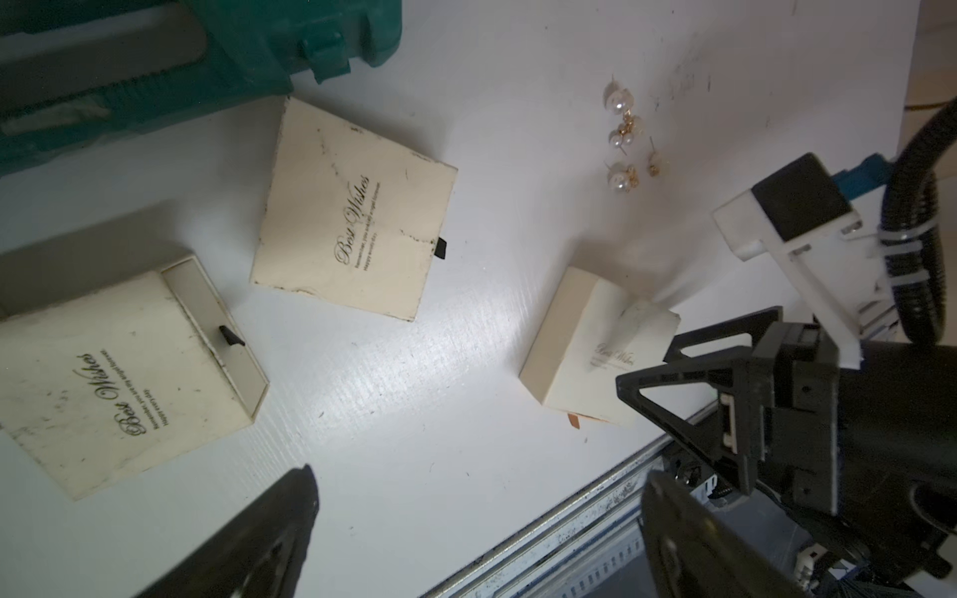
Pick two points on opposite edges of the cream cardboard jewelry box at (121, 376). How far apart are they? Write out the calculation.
Actual span ≈ 7.5 cm
Edges: (86, 295), (160, 463)
Span in the image = √((160 − 86)² + (463 − 295)²) = 184 px
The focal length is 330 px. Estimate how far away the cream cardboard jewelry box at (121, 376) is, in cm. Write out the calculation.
Distance = focal length × actual span / span in the image = 330 × 7.5 / 184 = 13.5 cm
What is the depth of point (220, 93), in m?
0.124
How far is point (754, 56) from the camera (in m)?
0.246
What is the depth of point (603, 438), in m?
0.302
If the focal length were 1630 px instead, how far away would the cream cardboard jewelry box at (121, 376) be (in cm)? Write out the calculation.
Distance = focal length × actual span / span in the image = 1630 × 7.5 / 184 = 66.4 cm
